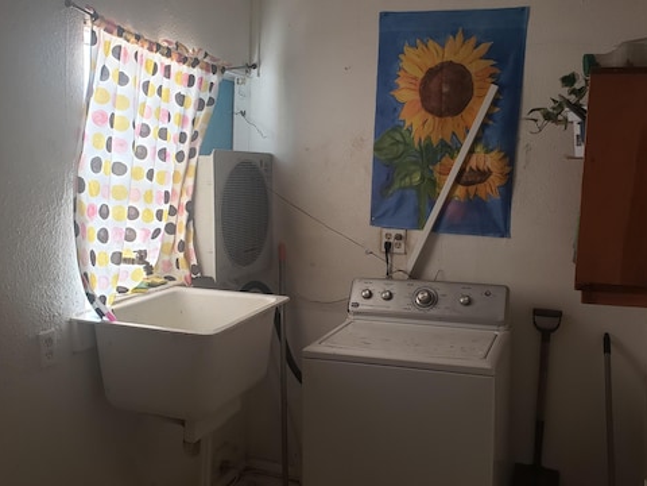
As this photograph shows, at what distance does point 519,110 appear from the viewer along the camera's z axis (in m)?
2.54

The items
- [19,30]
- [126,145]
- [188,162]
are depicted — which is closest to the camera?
[19,30]

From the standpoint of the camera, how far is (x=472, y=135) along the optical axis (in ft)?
8.47

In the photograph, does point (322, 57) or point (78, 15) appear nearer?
point (78, 15)

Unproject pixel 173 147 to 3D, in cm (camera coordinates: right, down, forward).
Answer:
(-59, -37, 237)

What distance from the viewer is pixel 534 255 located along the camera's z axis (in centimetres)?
257

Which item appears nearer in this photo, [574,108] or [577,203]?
[574,108]

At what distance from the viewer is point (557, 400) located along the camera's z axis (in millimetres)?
2583

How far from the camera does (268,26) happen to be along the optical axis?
2.95m

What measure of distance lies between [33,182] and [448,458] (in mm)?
1497

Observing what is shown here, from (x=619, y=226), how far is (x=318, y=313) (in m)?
1.71

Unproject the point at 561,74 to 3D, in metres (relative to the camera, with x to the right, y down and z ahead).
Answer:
(0.99, -0.70, 2.48)

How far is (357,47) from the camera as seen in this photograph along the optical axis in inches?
110

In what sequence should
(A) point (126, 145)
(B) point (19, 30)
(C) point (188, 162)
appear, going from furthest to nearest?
(C) point (188, 162)
(A) point (126, 145)
(B) point (19, 30)

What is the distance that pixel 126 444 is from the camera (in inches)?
86.4

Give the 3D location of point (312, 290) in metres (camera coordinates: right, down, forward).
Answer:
(-0.06, 0.23, 2.95)

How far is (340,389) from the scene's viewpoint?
2.01 m

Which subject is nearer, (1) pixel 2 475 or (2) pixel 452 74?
(1) pixel 2 475

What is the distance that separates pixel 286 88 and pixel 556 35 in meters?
1.24

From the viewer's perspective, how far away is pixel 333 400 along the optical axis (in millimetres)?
2027

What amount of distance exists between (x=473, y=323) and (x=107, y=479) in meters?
1.46

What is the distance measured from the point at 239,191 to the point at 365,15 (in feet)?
3.26

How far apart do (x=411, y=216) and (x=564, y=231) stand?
657 millimetres
